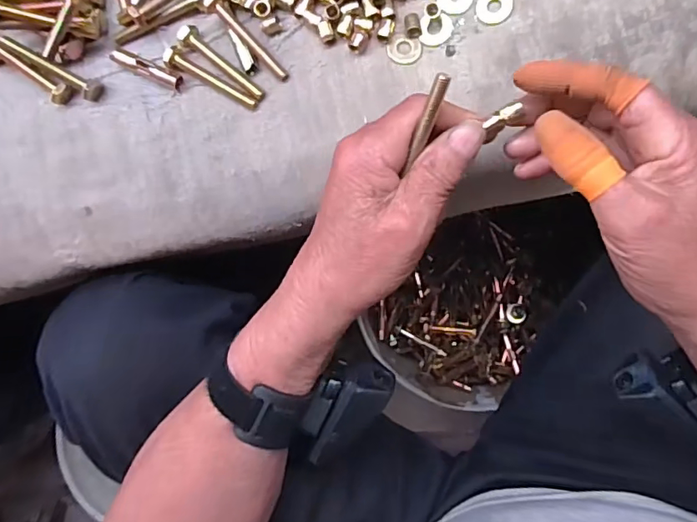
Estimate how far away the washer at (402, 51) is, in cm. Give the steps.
Opposite edges: (386, 51), (422, 51)
Real span ≈ 2.2 cm
Apparent span = 422 - 386 = 36 px
Focal length ≈ 520 px
Depth = focal length · real span / apparent span = 520 · 2.2 / 36 = 31.8 cm
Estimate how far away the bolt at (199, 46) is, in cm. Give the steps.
Opposite edges: (180, 27), (259, 101)
Real span ≈ 6.8 cm
Apparent span = √((259 - 180)² + (101 - 27)²) = 108 px
Depth = focal length · real span / apparent span = 520 · 6.8 / 108 = 32.7 cm
